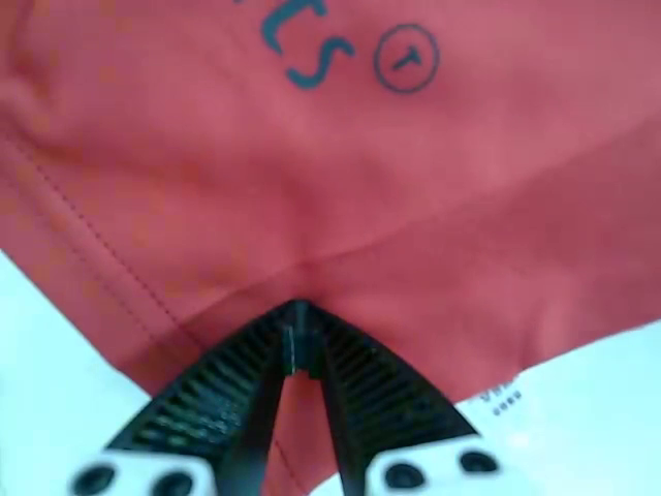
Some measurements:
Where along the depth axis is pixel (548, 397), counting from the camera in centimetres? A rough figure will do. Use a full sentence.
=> Pixel (548, 397) is at a depth of 13 cm.
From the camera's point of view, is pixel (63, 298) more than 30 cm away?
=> no
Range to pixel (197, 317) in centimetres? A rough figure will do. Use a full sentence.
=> Pixel (197, 317) appears at a camera distance of 12 cm.
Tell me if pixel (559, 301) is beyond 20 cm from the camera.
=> no
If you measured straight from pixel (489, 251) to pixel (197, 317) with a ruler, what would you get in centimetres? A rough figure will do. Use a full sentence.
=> distance from pixel (489, 251) to pixel (197, 317) is roughly 8 cm
